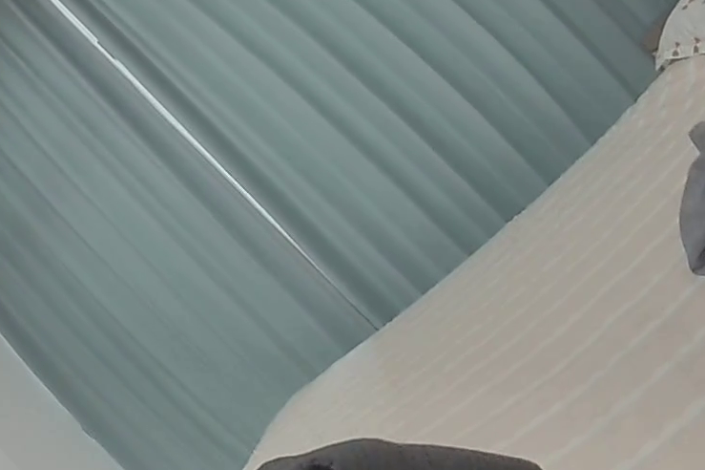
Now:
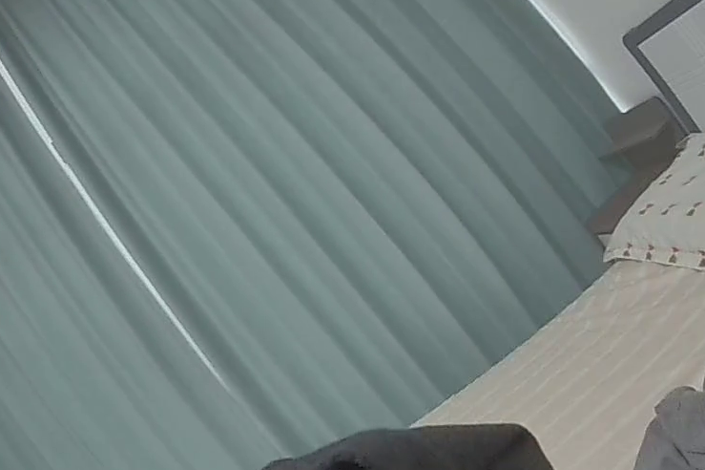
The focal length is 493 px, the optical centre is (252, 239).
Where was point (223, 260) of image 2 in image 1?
[277, 119]
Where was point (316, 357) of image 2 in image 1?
[379, 202]
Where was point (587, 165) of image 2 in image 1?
out of view
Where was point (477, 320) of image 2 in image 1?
[533, 145]
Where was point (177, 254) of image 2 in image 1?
[233, 121]
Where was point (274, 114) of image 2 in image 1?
out of view
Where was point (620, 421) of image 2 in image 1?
[671, 190]
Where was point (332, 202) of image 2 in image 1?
[376, 46]
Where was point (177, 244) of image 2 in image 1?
[231, 111]
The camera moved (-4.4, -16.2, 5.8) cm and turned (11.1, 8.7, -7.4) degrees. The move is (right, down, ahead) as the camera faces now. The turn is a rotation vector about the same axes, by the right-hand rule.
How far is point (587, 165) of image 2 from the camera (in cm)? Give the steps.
In image 1: out of view, so can't triangulate
Estimated depth ≈ 146.5 cm
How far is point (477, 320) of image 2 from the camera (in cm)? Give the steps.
In image 1: (533, 145)
Lens distortion: too large to triangulate
Estimated depth ≈ 155.1 cm
